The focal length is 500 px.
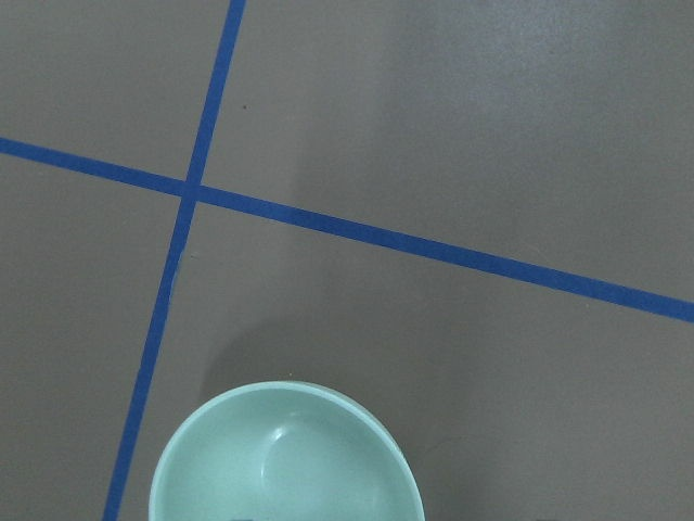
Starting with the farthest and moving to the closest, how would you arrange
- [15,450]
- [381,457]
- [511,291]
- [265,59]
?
[15,450] > [265,59] > [511,291] > [381,457]

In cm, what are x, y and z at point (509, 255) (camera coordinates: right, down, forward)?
(8.8, -0.2, 27.3)

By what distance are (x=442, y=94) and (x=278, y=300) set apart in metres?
0.149

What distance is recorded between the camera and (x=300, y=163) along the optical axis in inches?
11.41

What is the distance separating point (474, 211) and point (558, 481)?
0.153 metres

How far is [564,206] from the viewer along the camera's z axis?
269mm

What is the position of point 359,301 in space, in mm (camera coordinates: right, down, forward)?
(7, 24, 285)

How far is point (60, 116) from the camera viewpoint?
0.313m

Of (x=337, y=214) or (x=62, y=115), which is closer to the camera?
(x=337, y=214)

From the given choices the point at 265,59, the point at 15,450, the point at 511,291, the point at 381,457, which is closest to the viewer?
the point at 381,457

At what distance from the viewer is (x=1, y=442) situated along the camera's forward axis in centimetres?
31.8

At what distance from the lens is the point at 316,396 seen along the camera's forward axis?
0.240 meters

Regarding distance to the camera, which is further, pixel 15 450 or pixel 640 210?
pixel 15 450

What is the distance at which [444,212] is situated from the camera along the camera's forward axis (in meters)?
0.278

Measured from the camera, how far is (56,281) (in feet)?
1.026

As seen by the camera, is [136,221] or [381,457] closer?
[381,457]

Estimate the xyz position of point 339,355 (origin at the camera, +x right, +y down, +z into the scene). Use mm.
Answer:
(-4, 55, 286)

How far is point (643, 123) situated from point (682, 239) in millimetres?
64

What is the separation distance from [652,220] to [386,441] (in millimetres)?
179

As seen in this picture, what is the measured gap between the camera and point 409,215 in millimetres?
281

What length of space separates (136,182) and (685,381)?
1.074 feet

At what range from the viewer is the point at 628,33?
26.4cm
